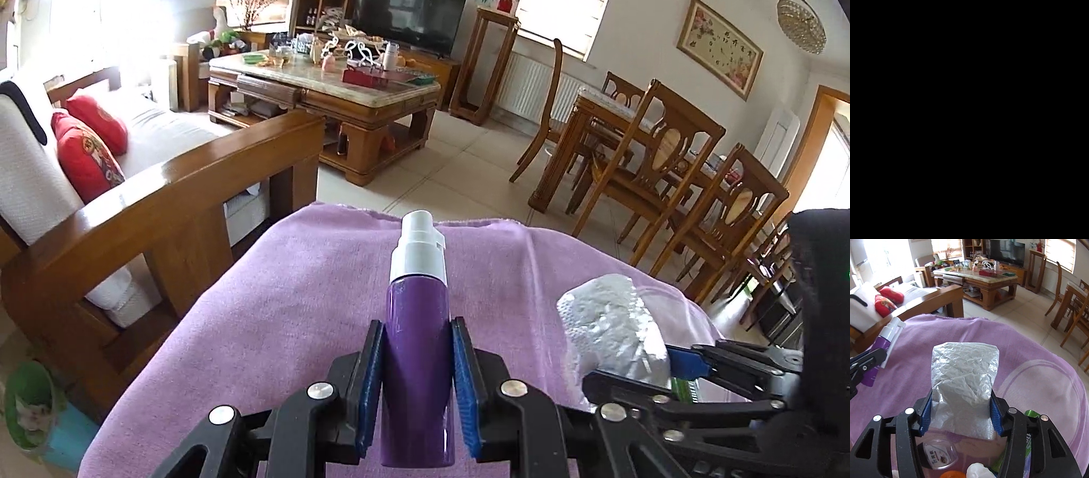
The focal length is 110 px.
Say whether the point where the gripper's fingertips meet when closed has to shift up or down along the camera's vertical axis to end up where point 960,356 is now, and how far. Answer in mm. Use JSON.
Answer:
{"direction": "up", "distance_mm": 42}

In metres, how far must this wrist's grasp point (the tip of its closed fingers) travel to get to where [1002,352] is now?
0.083

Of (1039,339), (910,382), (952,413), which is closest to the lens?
(952,413)

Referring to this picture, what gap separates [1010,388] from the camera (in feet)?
0.439

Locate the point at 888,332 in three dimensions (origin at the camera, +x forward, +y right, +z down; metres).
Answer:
(0.112, -0.098, -0.033)

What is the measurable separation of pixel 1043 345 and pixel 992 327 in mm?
1244

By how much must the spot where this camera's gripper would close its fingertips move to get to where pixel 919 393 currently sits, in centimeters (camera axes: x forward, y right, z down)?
(0.5, -5.3, 0.5)

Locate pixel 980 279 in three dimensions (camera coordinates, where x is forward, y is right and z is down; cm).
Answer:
(115.6, 16.4, -96.7)

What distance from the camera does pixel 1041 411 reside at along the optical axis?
4.44 inches

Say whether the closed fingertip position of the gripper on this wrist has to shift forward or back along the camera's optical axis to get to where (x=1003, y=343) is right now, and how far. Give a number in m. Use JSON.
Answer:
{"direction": "forward", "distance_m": 0.041}

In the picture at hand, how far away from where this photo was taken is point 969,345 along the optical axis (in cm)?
11.7

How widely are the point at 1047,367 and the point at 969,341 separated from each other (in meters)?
0.128

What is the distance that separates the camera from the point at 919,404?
8.1cm

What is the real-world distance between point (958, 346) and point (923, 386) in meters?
0.073

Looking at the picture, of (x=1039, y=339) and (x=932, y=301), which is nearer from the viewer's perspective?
(x=932, y=301)

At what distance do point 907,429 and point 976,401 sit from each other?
0.199 ft

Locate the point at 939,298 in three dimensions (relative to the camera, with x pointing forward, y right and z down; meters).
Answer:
(0.659, -0.192, -0.396)

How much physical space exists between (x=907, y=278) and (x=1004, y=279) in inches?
98.41

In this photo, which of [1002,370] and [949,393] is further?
[1002,370]

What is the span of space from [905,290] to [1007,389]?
1.927 meters

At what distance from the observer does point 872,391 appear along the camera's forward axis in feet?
0.424

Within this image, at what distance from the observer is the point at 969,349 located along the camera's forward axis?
0.373 feet

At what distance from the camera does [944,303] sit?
0.705m

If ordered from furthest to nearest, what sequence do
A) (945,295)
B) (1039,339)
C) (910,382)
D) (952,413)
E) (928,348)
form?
(1039,339) → (945,295) → (928,348) → (910,382) → (952,413)

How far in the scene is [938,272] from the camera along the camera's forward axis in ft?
5.144

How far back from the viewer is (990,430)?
93 mm

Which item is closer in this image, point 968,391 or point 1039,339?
point 968,391
